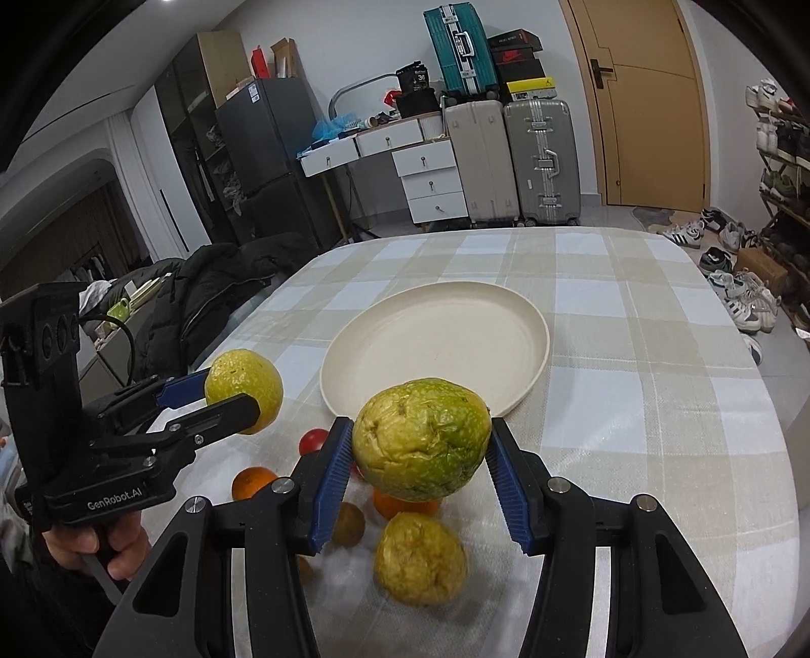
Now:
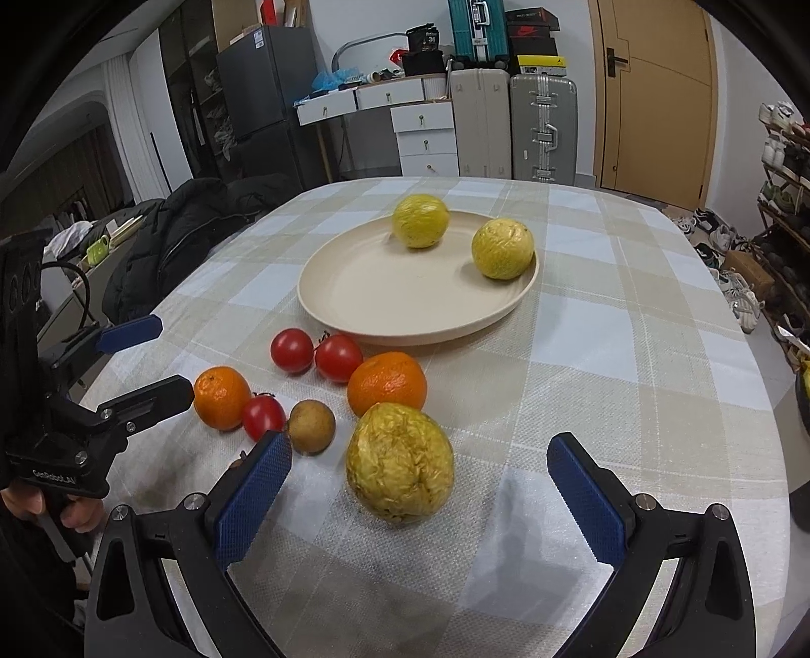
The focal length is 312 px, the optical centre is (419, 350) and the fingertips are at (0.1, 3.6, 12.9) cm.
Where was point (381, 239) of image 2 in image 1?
[395, 319]
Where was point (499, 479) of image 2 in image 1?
[510, 565]
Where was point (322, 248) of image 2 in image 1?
[341, 334]
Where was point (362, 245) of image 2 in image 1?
[377, 326]
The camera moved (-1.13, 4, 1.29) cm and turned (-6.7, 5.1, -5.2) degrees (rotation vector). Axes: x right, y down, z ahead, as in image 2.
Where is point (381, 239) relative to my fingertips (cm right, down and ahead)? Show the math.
Match in image 1: (395, 319)
Lens distortion: too large to triangulate
Depth ~ 31.5 cm
Right of the camera ~ -4.0 cm
Down from the camera ~ -11.9 cm
From the fingertips = (right, down, depth) - fingertips = (-4.0, -11.9, 31.5) - (0.1, 3.6, 12.9) = (-4.1, -15.5, 18.6) cm
Is that point where the fingertips would close? no
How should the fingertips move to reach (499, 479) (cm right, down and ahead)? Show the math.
Match in image 1: (510, 565)
Lens distortion: too large to triangulate
Depth ~ 14.0 cm
Right of the camera ~ 3.9 cm
Down from the camera ~ 6.3 cm
From the fingertips = (right, down, depth) - fingertips = (3.9, 6.3, 14.0) - (0.1, 3.6, 12.9) = (3.8, 2.7, 1.1) cm
Is that point where the fingertips would close? no
